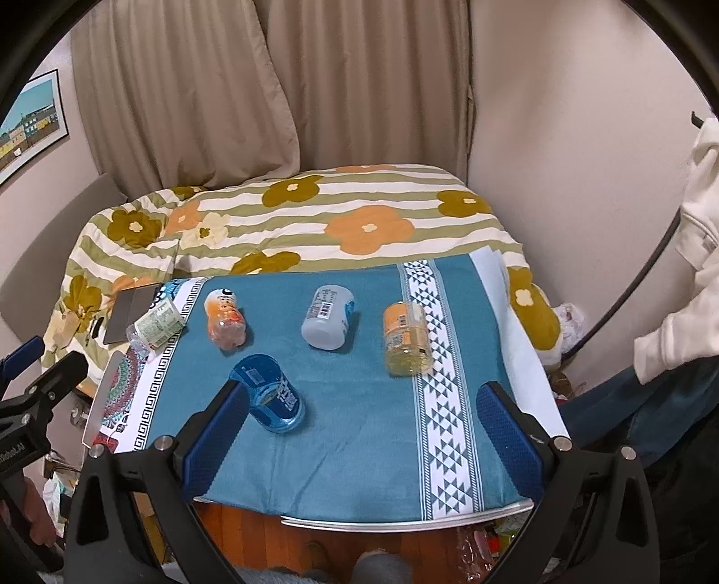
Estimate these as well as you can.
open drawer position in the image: no open drawer visible
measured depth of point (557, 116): 65.0 centimeters
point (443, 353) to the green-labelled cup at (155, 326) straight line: 50.7 centimeters
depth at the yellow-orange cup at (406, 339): 35.4 centimeters
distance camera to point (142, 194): 138.2 centimeters
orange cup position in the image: (226, 321)
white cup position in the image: (327, 317)
